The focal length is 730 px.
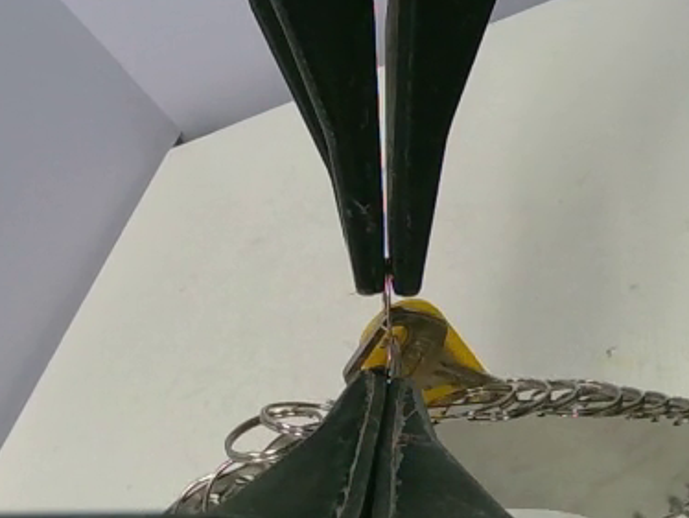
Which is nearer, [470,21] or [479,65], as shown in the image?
[470,21]

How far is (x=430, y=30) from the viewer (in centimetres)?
12.0

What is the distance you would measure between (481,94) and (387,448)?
23.13 inches

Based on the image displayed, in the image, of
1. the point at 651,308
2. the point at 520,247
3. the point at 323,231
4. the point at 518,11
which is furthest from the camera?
the point at 518,11

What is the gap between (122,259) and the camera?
0.84 metres

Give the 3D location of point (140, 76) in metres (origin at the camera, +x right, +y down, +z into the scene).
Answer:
(-0.260, -0.233, 0.978)

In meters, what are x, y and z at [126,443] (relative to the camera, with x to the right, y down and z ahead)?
(-0.178, 0.152, 0.603)

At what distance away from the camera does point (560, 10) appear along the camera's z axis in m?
0.67

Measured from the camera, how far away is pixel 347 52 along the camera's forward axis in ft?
0.40

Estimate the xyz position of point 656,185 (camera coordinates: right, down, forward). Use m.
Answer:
(0.205, -0.049, 0.462)

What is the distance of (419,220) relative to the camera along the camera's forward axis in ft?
0.47

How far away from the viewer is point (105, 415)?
64.6 centimetres

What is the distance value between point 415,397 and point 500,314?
351 millimetres

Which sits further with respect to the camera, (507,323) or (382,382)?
(507,323)

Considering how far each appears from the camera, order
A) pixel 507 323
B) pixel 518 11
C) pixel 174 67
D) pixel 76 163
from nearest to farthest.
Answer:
pixel 507 323, pixel 518 11, pixel 76 163, pixel 174 67

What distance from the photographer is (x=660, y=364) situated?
1.238 feet

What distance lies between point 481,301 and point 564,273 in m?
0.06

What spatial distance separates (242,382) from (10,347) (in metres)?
0.32

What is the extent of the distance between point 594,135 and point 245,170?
40.6cm

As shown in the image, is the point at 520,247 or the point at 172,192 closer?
the point at 520,247

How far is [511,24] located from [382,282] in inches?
24.26

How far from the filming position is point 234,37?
0.89 meters

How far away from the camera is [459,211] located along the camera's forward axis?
22.06 inches
